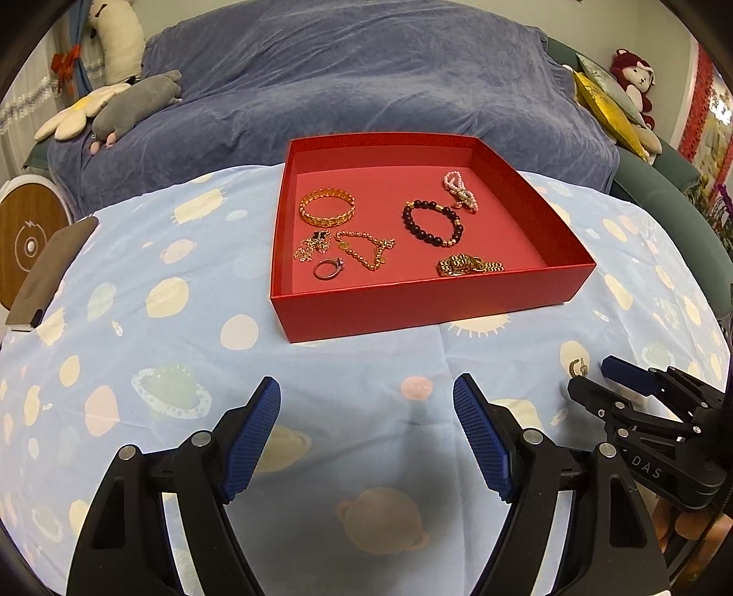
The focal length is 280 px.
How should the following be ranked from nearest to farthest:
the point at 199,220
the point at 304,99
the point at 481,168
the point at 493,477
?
the point at 493,477 < the point at 199,220 < the point at 481,168 < the point at 304,99

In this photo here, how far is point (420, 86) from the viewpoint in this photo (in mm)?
705

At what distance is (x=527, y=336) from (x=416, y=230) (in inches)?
5.27

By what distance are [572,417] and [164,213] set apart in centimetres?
46.3

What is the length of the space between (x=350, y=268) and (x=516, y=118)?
0.855m

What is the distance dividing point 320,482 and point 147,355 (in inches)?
6.24

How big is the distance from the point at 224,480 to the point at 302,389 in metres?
0.107

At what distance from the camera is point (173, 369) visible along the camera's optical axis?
164 mm

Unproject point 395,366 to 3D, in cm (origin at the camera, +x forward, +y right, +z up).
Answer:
(17.7, 1.7, -3.7)

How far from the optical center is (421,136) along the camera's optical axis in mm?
301

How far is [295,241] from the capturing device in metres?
0.243

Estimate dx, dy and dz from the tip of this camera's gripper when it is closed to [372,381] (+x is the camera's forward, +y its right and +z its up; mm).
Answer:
(40, 3, -10)

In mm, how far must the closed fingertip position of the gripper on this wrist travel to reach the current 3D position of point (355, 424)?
40

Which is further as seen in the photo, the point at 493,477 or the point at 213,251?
the point at 213,251

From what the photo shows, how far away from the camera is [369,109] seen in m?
0.628

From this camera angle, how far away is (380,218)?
0.874 ft

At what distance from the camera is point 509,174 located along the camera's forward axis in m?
0.263

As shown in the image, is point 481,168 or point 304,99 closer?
point 481,168

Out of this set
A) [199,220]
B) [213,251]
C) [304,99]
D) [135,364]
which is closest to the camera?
[135,364]

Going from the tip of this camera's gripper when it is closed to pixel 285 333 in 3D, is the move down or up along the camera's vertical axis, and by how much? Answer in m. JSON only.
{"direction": "up", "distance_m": 0.019}

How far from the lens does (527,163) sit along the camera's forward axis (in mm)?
723

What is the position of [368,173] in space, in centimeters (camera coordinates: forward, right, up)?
(31.8, 0.0, 16.3)

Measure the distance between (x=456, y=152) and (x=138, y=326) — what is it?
40.6 cm

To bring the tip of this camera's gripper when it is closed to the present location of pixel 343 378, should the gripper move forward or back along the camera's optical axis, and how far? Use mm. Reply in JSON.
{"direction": "forward", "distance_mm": 41}

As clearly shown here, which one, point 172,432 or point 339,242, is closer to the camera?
point 172,432

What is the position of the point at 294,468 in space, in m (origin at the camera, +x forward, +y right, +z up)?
(0.136, -0.041, -0.089)

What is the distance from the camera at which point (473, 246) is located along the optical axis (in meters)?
0.247
